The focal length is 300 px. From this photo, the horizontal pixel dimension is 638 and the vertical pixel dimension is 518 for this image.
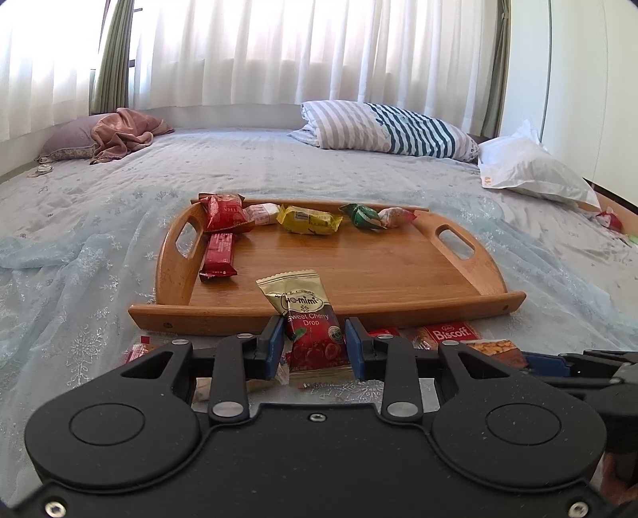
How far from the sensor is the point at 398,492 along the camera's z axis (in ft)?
0.120

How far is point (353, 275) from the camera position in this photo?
0.305 meters

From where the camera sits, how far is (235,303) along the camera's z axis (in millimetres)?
246

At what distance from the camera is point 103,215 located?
12.61 inches

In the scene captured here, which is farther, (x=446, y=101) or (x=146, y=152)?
(x=446, y=101)

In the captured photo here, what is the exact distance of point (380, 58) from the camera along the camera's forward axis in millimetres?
1406

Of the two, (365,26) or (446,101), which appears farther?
(446,101)

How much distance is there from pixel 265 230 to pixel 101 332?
0.234m

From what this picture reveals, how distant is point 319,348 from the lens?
139 mm

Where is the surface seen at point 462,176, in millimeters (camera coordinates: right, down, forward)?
(535, -278, 989)

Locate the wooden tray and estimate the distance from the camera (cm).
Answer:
(459, 285), 30.5 cm

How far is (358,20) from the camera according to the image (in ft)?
4.186

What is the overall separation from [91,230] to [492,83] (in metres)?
2.182

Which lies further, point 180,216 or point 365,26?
point 365,26

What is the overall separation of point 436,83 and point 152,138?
1.581m

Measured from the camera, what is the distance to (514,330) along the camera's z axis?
0.811 feet

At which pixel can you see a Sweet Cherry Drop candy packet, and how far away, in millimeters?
(305, 319), 149 millimeters

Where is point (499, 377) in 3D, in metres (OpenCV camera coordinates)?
(0.055, 0.038, 0.071)

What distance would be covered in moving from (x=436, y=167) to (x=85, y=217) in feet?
3.582
